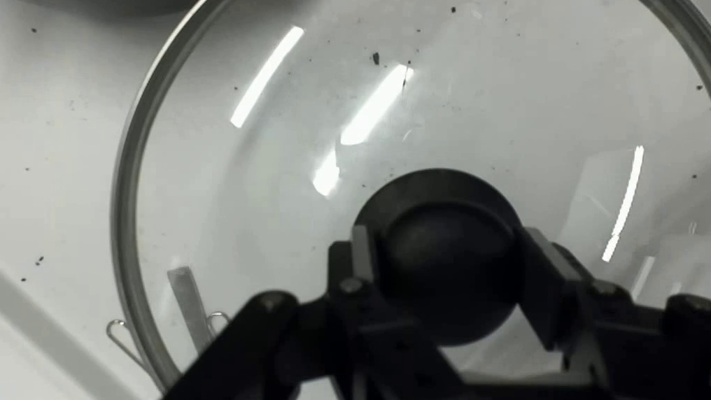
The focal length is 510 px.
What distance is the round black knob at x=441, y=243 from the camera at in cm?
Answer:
Approx. 15 centimetres
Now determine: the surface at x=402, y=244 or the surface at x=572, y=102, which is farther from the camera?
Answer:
The surface at x=572, y=102
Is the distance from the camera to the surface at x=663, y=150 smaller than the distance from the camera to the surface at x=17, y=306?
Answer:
Yes
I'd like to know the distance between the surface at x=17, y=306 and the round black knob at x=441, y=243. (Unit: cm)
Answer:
Approx. 33 centimetres
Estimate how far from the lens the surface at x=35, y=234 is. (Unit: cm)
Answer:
Approx. 34 centimetres
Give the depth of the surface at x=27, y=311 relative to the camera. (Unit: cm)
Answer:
Approx. 35 centimetres
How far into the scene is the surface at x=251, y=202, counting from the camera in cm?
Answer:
Approx. 32 centimetres
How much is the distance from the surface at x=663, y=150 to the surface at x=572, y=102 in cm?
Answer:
Approx. 6 centimetres
